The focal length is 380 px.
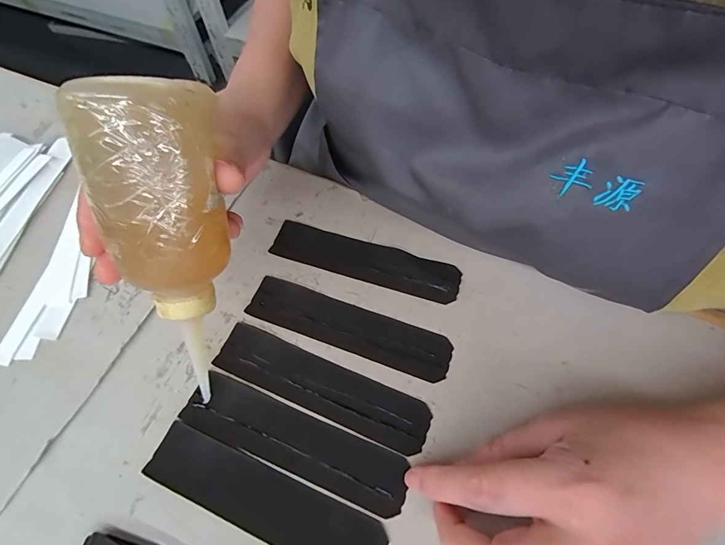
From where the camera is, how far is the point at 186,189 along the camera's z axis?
173 millimetres

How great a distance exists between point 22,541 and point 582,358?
33.6 centimetres

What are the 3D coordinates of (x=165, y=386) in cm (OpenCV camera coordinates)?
(-12.5, 7.2, 24.8)

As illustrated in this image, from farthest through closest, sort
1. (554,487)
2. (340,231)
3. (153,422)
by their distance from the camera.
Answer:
1. (340,231)
2. (153,422)
3. (554,487)

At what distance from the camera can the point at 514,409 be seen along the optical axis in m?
0.234

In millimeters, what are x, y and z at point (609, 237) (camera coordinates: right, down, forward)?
(123, -17, 189)

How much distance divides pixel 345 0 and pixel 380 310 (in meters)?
0.182

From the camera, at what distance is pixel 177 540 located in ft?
0.691

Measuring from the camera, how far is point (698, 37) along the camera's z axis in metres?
0.128

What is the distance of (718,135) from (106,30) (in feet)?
6.796

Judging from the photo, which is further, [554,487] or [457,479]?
[457,479]

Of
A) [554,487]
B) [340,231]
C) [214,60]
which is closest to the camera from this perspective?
[554,487]

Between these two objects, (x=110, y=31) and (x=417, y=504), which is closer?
(x=417, y=504)

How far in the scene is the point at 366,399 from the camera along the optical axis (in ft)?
0.785

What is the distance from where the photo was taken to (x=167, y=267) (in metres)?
0.184

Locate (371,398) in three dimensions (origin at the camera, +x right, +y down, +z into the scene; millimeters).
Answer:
(6, 78, 240)

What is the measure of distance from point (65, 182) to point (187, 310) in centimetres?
21.9

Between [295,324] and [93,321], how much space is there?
0.462 ft

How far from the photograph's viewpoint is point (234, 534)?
21.1 centimetres

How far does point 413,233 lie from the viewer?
0.294 metres

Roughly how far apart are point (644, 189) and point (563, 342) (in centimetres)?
11.9

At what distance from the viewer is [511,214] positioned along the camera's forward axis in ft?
0.656
